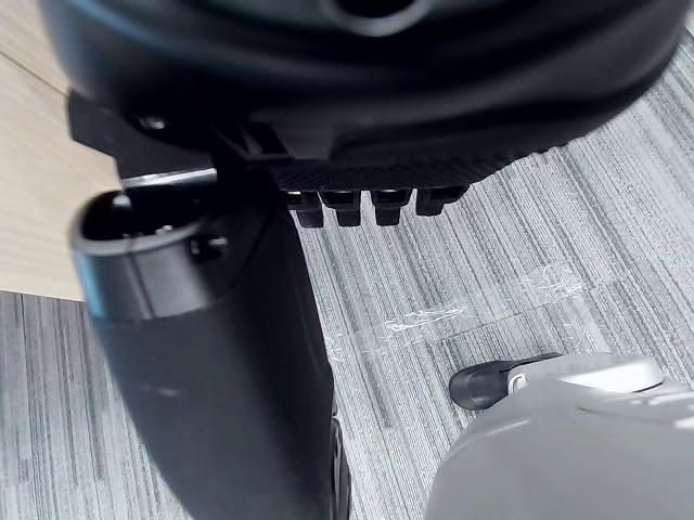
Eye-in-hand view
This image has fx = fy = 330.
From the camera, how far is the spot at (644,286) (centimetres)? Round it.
54 centimetres from the camera.

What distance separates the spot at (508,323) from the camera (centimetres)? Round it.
That's 58 centimetres.

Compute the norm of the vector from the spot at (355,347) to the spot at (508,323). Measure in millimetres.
Roughly 282 millimetres.

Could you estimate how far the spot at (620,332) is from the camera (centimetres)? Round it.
About 54 centimetres from the camera.

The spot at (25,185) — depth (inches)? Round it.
That's 16 inches.

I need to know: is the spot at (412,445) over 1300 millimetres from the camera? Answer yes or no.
No.

